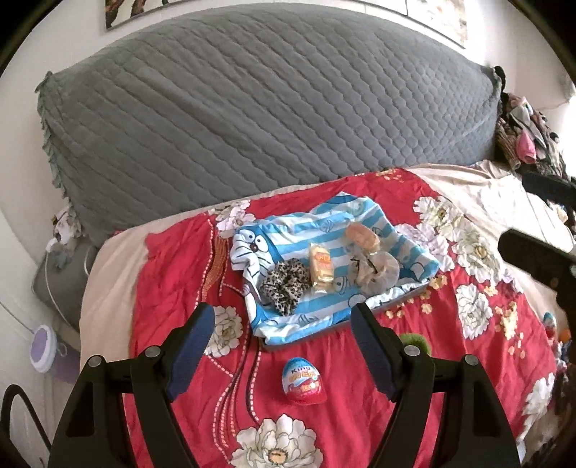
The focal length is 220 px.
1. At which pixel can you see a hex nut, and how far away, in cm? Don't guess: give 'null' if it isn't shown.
null
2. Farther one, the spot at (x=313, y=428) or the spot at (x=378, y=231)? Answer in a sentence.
The spot at (x=378, y=231), it's more distant.
